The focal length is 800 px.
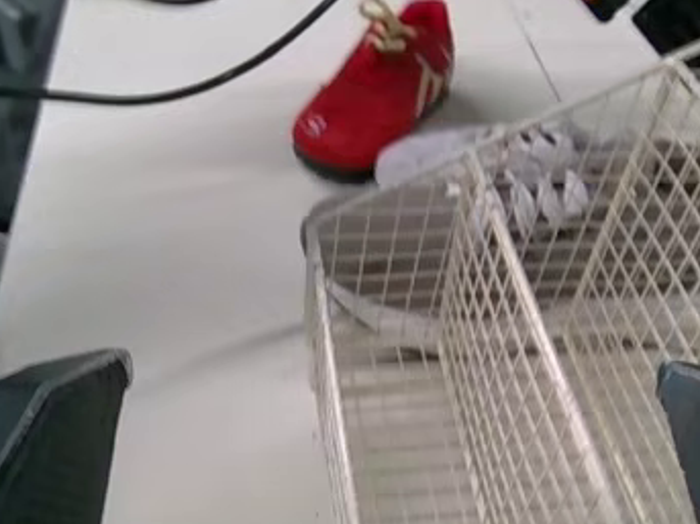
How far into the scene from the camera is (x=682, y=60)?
0.954ft

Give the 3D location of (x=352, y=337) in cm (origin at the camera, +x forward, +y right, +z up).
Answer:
(42.5, 0.0, -4.0)

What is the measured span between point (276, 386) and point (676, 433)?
31.3cm

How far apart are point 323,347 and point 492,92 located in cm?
36.1

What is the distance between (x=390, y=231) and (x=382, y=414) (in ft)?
0.319

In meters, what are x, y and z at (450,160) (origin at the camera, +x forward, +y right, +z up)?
(0.322, 0.039, 0.040)

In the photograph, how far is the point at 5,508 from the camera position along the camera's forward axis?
6.3cm

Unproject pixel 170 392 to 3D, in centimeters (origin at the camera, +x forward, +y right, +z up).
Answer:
(39.1, -9.0, -6.5)

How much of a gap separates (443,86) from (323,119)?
10.9 cm

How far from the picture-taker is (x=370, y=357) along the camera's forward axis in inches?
16.37

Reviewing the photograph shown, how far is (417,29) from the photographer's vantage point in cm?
55.4

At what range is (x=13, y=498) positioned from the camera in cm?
6.5

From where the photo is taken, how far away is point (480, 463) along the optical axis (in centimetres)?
37.1

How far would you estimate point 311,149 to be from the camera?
511 millimetres

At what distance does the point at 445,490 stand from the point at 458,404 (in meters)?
0.051

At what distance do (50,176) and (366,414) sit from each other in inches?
10.38

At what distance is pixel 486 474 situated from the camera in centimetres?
36.7

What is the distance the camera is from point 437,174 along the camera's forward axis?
0.327 metres
